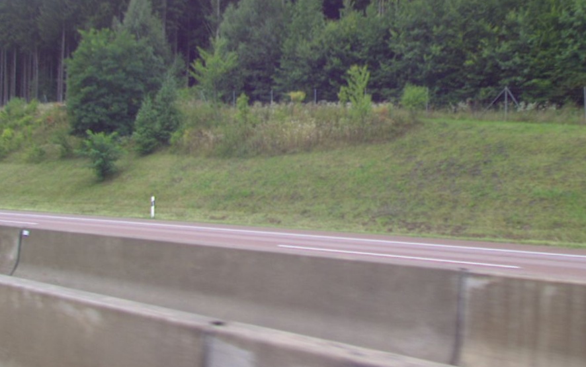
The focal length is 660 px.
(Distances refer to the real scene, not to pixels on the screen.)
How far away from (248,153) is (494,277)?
32.4 metres

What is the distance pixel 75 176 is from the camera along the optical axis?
50.4 meters

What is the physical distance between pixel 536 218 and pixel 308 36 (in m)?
31.4

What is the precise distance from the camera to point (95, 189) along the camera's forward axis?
45.5m

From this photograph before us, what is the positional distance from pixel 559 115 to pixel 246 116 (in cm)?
1929

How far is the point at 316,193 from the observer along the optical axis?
33193 millimetres

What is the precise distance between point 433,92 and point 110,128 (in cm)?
2760

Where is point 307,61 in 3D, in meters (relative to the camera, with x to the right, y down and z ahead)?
(1.06, -9.03, 50.28)

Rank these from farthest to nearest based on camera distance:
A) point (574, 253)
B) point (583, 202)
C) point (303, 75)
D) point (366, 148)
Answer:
1. point (303, 75)
2. point (366, 148)
3. point (583, 202)
4. point (574, 253)

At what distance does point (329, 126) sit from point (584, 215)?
64.9 feet

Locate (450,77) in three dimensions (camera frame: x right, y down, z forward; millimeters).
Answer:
(10082, -6623, 42461)

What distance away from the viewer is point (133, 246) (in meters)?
15.4

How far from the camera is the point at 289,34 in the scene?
53.3 metres

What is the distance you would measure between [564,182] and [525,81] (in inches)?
531

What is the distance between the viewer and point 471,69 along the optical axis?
4143 centimetres

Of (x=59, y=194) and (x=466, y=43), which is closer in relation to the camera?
(x=466, y=43)

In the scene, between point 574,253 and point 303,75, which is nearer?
point 574,253

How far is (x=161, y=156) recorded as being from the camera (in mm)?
48428

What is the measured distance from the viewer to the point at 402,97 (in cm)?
3849

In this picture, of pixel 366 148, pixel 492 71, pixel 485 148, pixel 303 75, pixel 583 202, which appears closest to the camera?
pixel 583 202

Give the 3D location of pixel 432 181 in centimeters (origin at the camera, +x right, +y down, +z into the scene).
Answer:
(635, -9, 3026)

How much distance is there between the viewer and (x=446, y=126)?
120 ft

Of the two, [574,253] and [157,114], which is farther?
[157,114]
